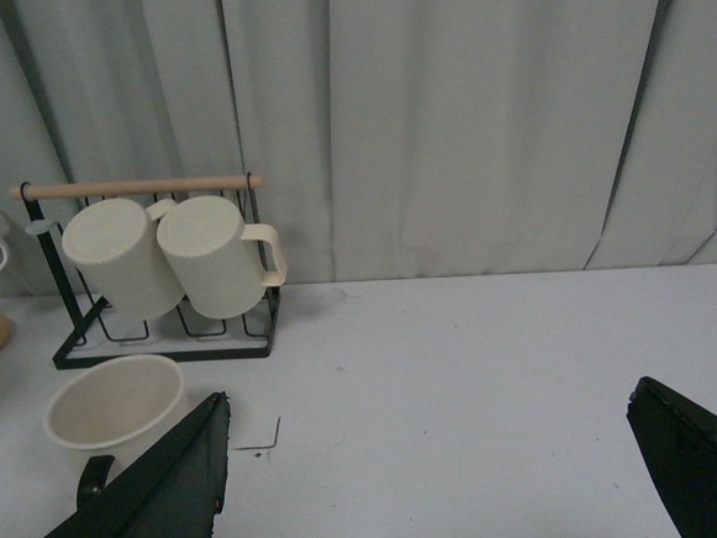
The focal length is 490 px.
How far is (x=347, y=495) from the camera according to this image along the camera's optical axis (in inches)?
14.51

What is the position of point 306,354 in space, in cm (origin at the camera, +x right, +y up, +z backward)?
(-5.4, -9.1, -51.7)

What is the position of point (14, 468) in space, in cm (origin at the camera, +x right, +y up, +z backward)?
(-28.5, -16.5, -40.4)

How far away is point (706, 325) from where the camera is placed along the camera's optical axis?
1.755 feet

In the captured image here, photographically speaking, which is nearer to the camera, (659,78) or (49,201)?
(659,78)

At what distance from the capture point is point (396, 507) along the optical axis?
357mm

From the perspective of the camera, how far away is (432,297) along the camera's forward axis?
60.2cm

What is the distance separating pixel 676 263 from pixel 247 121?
57.6cm

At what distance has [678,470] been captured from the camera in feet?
0.276

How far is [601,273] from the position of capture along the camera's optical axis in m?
0.639

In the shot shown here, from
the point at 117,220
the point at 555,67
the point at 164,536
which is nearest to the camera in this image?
the point at 164,536

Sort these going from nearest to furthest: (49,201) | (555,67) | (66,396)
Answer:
1. (66,396)
2. (555,67)
3. (49,201)

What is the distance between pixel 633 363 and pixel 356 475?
0.306 meters

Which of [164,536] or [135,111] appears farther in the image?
[135,111]

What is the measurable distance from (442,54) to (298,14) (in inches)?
5.55

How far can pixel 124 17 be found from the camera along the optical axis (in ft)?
1.551

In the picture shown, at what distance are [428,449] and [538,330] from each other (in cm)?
21.4

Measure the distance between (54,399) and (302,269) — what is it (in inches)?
12.95

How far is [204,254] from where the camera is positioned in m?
0.418

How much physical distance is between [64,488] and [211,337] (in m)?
0.196

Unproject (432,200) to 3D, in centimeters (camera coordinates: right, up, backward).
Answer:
(8.5, 7.8, -56.7)

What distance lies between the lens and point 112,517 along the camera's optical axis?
0.067 metres

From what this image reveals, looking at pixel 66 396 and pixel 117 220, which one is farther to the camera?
pixel 117 220
